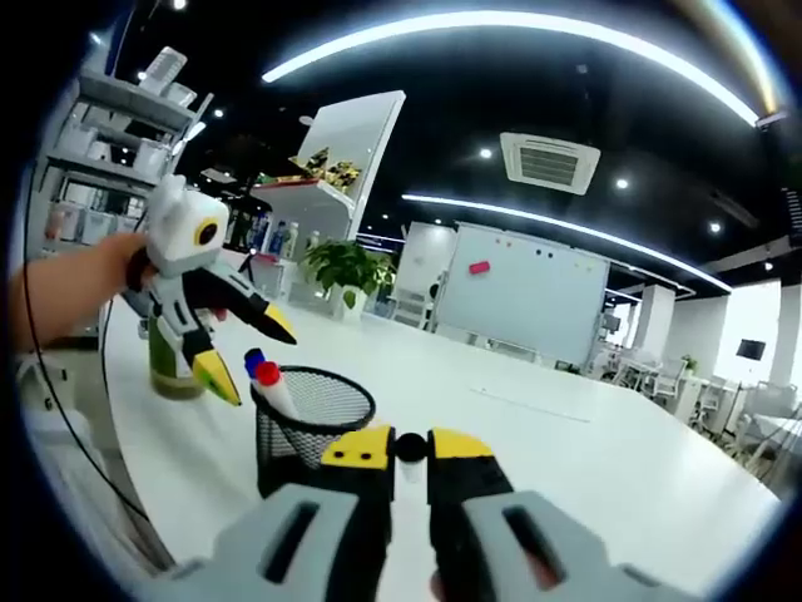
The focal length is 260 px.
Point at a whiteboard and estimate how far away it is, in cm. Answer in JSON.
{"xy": [539, 297], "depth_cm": 128.6}
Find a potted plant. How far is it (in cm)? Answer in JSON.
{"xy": [346, 269], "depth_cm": 94.6}
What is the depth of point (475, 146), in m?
2.788
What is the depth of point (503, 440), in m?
0.332
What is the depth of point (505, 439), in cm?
33.9
